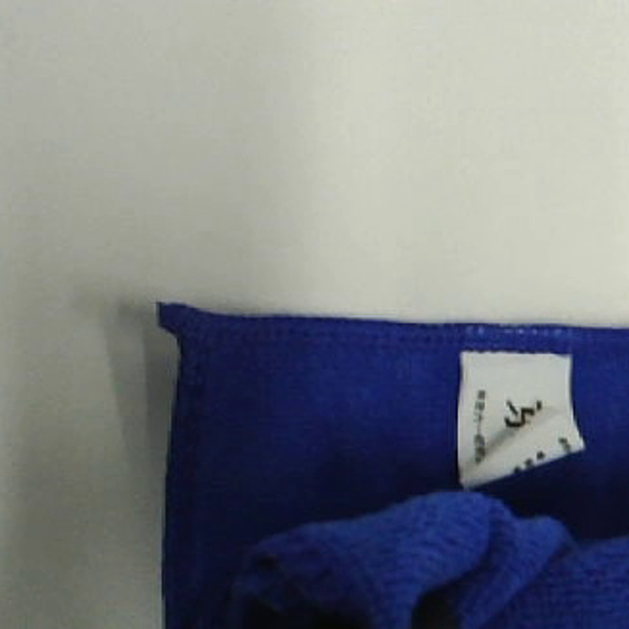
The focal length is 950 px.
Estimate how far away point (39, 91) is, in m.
0.16
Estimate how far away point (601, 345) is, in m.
0.20
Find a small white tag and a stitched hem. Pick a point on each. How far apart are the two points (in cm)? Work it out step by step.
Small white tag: pixel (516, 416), depth ≈ 19.5 cm
Stitched hem: pixel (345, 326), depth ≈ 18.2 cm
Difference across the image ≈ 3.9 cm
Depth difference = 19.5 - 18.2 = 1.3 cm
Straight-line distance = √(difference across the image² + depth difference²) = √(3.9² + 1.3²) = 4.1 cm
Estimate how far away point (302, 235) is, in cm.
18.1
